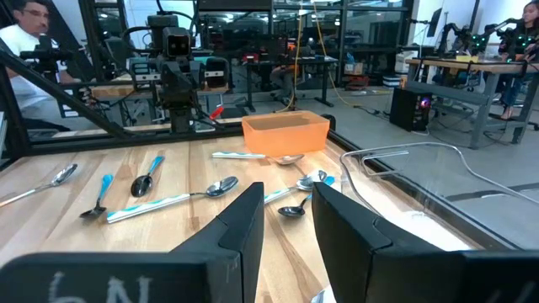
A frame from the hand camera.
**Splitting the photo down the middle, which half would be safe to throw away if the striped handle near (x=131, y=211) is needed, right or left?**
Right.

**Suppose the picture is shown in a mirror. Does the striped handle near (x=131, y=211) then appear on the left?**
No.

